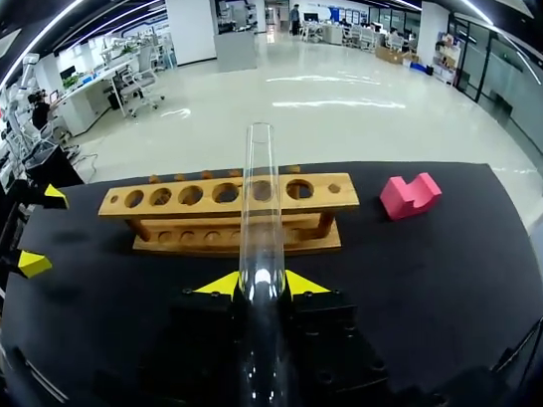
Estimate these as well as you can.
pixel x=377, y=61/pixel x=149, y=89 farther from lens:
Pixel x=377, y=61
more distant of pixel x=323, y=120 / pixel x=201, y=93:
Pixel x=201, y=93
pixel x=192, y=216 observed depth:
0.16 m
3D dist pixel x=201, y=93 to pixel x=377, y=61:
4.38 m
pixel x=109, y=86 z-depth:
2.37 m
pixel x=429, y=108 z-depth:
2.39 m
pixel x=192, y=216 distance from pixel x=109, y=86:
4.02 m
